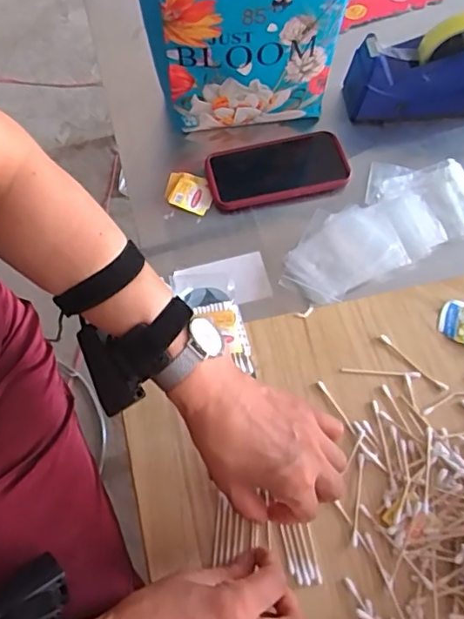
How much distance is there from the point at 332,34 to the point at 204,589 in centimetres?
55.4

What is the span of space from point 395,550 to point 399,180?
413 millimetres

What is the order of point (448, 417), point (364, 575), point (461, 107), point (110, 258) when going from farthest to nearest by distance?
point (461, 107)
point (448, 417)
point (364, 575)
point (110, 258)

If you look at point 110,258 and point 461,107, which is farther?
point 461,107

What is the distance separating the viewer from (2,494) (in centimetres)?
41.5

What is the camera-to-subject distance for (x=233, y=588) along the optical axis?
0.392 m

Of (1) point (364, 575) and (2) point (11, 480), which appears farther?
(1) point (364, 575)

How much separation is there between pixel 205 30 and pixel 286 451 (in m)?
0.436

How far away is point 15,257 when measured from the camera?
1.263 feet

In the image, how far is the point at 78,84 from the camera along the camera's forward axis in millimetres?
1346

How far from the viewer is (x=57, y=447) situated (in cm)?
44.7

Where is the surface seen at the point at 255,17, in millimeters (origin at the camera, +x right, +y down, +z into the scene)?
(26, -311, 543)

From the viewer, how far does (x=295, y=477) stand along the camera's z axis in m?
0.396

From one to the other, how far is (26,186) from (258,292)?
325 millimetres

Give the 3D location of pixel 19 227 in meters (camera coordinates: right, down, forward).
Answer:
(-0.152, -0.058, 0.362)

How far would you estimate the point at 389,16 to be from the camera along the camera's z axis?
2.621 feet

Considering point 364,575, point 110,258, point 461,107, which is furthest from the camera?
point 461,107

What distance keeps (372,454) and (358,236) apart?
0.236 m

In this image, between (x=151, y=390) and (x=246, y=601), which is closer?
(x=246, y=601)

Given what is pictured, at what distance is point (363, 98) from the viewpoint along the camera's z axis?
681 mm

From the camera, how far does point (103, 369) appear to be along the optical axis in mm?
420

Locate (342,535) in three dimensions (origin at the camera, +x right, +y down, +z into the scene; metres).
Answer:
(0.086, 0.180, 0.478)

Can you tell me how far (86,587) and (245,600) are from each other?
4.64 inches
